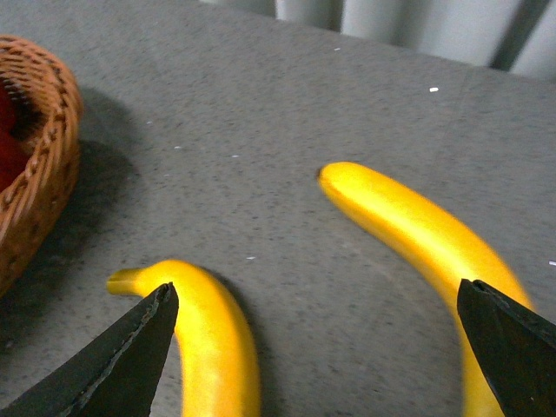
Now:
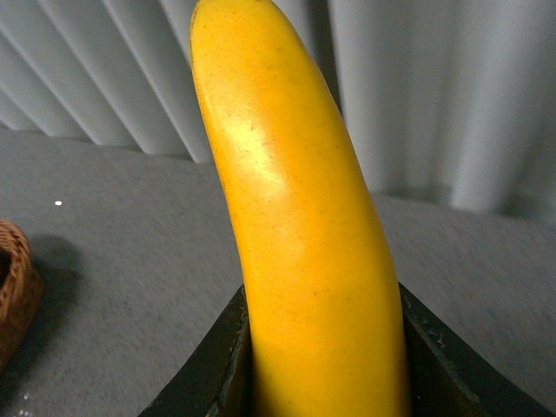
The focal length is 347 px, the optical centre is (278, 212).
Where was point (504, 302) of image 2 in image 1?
out of view
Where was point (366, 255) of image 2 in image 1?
moved
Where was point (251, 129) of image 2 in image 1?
moved
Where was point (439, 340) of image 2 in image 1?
on the gripper
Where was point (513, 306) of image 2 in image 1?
out of view
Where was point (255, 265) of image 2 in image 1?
moved
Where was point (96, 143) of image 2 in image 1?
out of view
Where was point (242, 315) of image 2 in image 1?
on the gripper
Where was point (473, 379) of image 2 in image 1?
on the gripper
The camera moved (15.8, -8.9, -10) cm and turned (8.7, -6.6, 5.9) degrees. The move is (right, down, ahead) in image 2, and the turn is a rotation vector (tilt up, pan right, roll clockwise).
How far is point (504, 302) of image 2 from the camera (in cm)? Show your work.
Match in image 1: out of view, so can't triangulate
Depth by eye ≈ 29.7 cm
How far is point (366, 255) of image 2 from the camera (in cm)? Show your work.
Match in image 1: it moved, so can't triangulate
Depth by eye ≈ 7.2 cm
